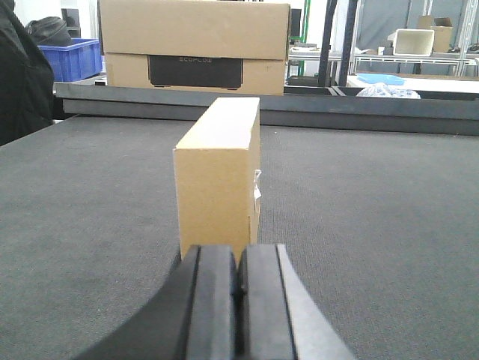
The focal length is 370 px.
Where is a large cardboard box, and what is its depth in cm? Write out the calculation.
Pixel: (194, 44)
Endpoints: (103, 41), (288, 50)
Size in pixels = sqrt((288 - 103)**2 + (50 - 41)**2) = 185 px
Actual size ~ 45.7 cm
Distance = focal length * actual size / size in pixels = 370 * 45.7 / 185 = 91.4 cm
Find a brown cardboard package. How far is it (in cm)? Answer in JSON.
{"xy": [220, 174], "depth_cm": 27.4}
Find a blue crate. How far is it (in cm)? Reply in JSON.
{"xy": [71, 58], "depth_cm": 157.6}
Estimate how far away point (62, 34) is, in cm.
164.2
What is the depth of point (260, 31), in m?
0.896
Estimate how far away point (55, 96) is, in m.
1.185
